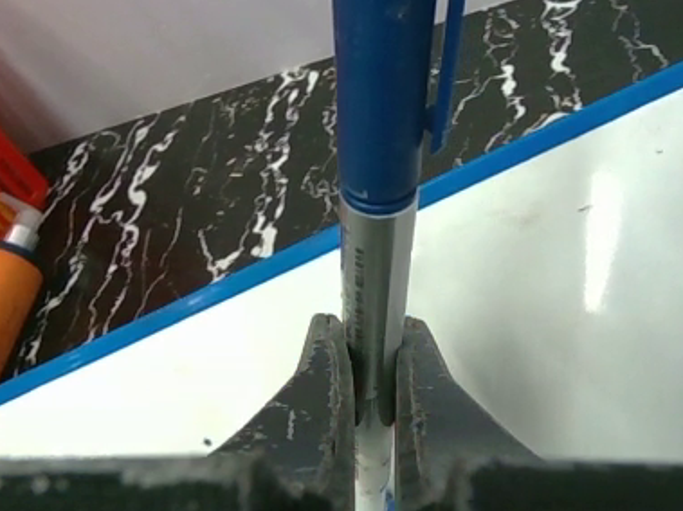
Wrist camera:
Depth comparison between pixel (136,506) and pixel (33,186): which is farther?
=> pixel (33,186)
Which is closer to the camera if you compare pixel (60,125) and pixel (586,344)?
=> pixel (586,344)
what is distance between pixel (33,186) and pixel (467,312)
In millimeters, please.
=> 542
